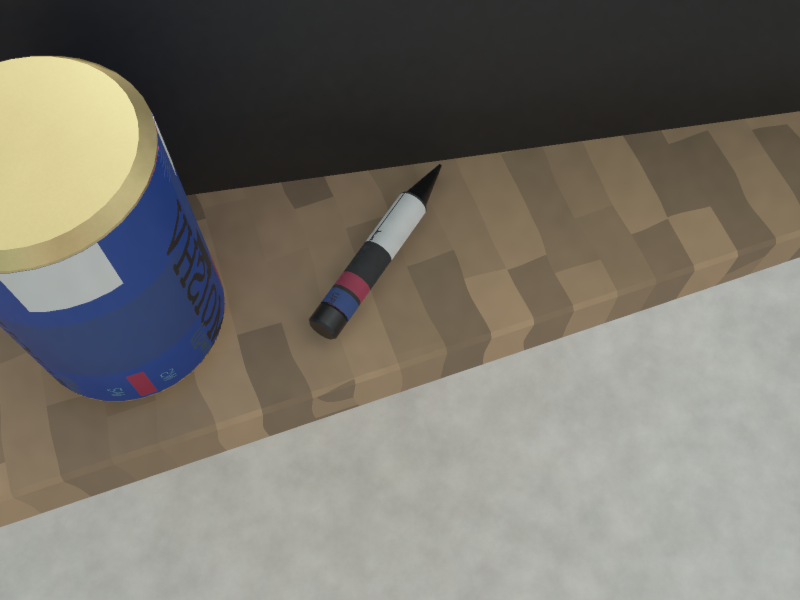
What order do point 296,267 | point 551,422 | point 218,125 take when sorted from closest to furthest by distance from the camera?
point 218,125 → point 296,267 → point 551,422

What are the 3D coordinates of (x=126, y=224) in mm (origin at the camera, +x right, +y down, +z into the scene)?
(-75, -21, 223)

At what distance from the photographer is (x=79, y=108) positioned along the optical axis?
0.759 feet

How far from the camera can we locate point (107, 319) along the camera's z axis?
0.814 ft

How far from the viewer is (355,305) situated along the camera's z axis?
0.317 meters

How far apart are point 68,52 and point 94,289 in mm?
89

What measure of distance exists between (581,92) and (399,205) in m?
0.087

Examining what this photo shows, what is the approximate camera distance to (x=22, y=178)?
0.221 meters

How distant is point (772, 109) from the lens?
1.201 feet

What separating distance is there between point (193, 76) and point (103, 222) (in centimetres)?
9.2

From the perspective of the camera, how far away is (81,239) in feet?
0.706

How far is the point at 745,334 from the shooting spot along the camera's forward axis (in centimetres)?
135.0

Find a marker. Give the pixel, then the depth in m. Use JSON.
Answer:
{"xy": [372, 258], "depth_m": 0.321}

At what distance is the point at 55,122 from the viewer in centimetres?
22.9

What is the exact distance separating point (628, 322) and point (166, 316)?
118.3 centimetres

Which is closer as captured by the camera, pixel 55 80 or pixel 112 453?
pixel 55 80

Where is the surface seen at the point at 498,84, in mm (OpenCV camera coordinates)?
(39, -85, 319)

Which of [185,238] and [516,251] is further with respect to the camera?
[516,251]
